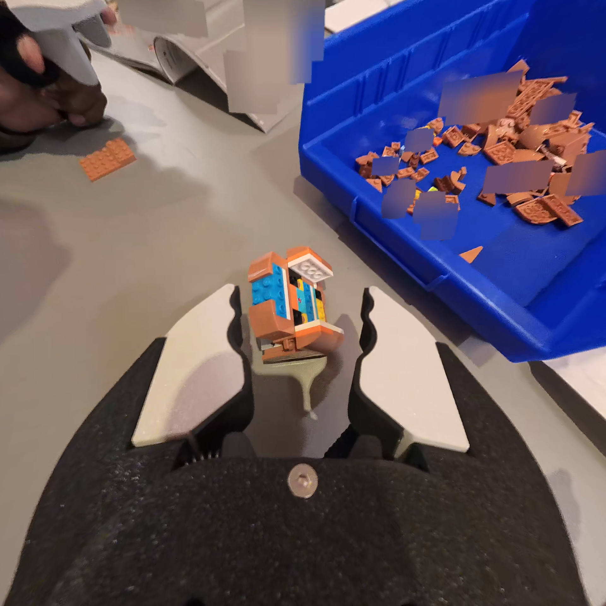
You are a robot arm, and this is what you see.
camera to the orange plate at (106, 159) distance pls
Give it in centimetres. Just the number.
25.6
the depth at the open booklet at (196, 59) in centimetres? Just the number.
25.3
Say the depth of the grey table at (164, 262). Give it in centimetres. Just the number.
21.2
How much distance separates the camera from the blue bin at (360, 213) in centimetres? Just the number.
17.8
Not the pixel distance, the real one: how far is the grey table at (164, 262) from the orange plate at (106, 159) in centimetres? Just the number.
14.4
Who's closer to the camera, point (139, 193) or point (592, 591)?
point (592, 591)
How far apart are the open booklet at (196, 59) and the blue bin at (360, 213) in real space, point to point in centimetres? Just the number.
24.3
What's the spatial distance between point (592, 591) and point (139, 193) in centimetres? Just the number.
41.1
